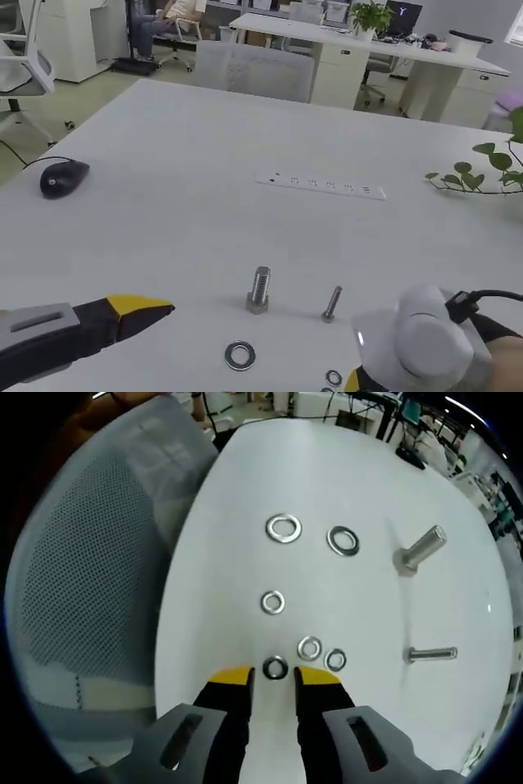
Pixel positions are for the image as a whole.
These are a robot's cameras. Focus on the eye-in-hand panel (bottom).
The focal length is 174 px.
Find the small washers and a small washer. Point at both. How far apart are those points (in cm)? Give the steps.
Small washers: at (311, 648), depth ≈ 12.9 cm
Small washer: at (276, 667), depth ≈ 12.5 cm
Offset in the image plane ≈ 3.1 cm
Depth offset = 12.9 − 12.5 = 0.4 cm
Straight-line distance = √(offset in the image plane² + depth offset²) = √(3.1² + 0.4²) = 3.1 cm
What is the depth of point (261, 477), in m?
0.19
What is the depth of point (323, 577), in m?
0.15
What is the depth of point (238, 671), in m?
0.10
